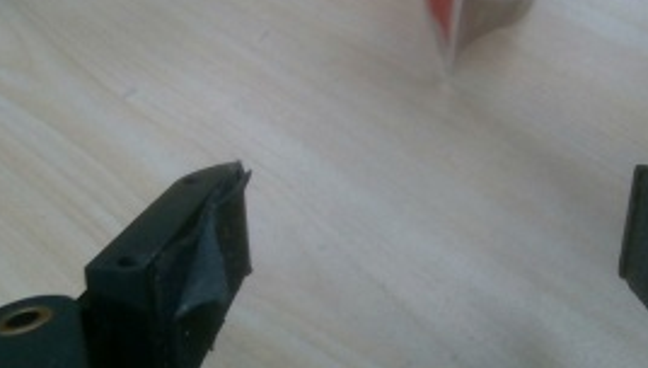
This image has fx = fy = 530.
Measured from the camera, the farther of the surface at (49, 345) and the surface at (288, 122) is the surface at (288, 122).
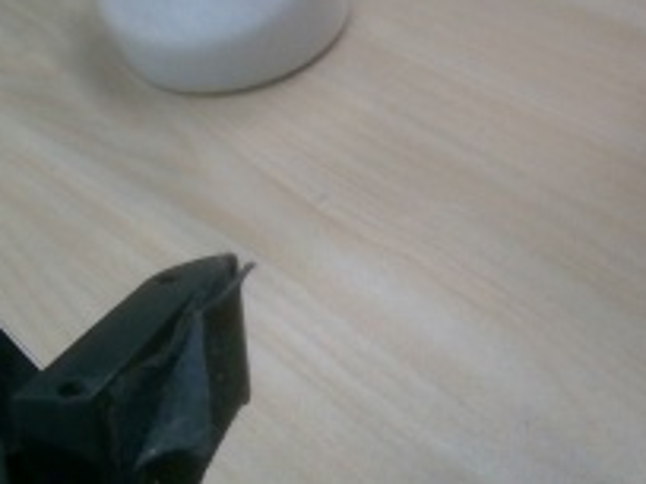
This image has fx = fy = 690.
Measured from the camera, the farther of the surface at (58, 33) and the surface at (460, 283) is the surface at (58, 33).
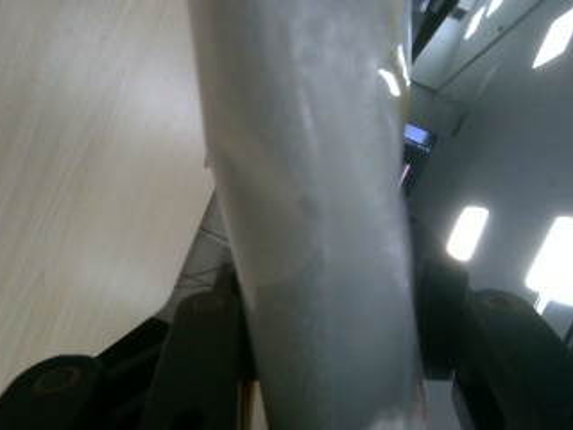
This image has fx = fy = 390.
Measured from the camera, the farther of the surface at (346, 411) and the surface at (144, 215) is the surface at (144, 215).
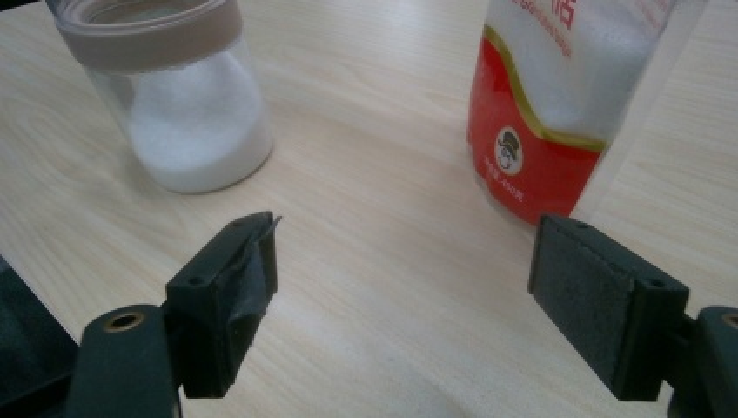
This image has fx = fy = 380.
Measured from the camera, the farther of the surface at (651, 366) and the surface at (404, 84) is the surface at (404, 84).
